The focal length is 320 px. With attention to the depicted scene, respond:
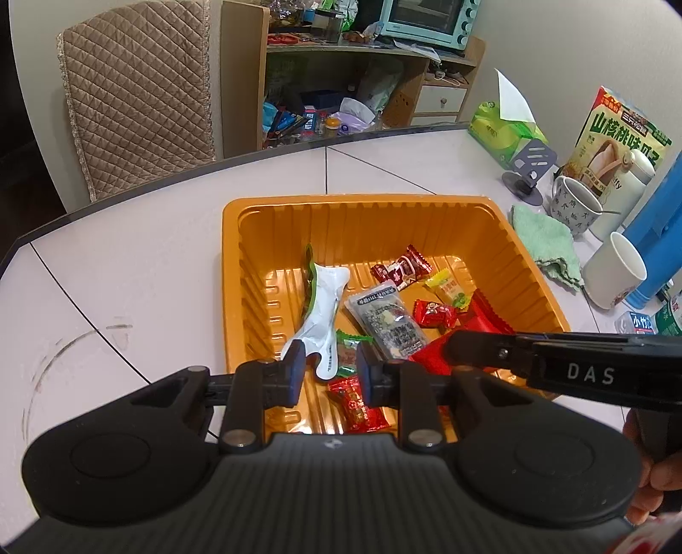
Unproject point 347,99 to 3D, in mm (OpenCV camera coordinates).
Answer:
(50, -606, 1016)

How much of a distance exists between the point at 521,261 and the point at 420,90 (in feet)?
3.204

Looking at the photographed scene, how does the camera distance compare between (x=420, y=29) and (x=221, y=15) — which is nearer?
(x=221, y=15)

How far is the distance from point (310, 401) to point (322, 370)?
29mm

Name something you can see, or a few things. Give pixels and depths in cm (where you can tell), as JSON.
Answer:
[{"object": "blue bottle", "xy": [658, 243]}, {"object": "snack box", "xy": [617, 132]}, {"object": "white cup", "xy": [612, 277]}, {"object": "orange plastic tray", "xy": [298, 204], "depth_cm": 26.1}, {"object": "quilted chair", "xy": [136, 89], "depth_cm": 65.0}, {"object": "red candy", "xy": [356, 404]}]

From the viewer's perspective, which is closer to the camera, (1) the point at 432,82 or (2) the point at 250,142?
(2) the point at 250,142

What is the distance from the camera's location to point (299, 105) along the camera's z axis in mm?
1026

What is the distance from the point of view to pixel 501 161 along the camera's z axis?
20.38 inches

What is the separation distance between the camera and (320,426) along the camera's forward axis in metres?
0.217

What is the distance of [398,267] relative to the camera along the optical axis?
30.0cm

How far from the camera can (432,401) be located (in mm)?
76

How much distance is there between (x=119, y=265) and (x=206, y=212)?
4.47 inches

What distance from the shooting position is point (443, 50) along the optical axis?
97.9 centimetres

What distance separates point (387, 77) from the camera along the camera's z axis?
1.020 metres

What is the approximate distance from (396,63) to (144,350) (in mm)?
1169

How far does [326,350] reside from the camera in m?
0.231

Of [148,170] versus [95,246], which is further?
[148,170]

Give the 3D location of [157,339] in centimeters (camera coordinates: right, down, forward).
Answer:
(-14.9, 6.0, 23.6)
